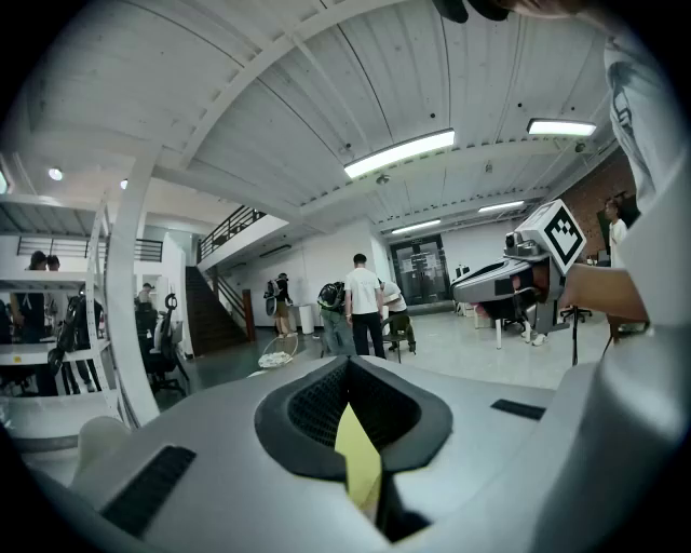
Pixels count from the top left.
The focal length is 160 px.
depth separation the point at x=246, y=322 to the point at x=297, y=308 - 0.88 metres.
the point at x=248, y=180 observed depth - 1.93 metres.
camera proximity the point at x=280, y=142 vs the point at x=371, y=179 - The point at x=280, y=142.
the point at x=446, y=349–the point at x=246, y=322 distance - 4.30 metres.
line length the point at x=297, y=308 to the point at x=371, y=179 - 3.70 metres.
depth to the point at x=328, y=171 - 2.11 metres.
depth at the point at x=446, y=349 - 2.32 metres.
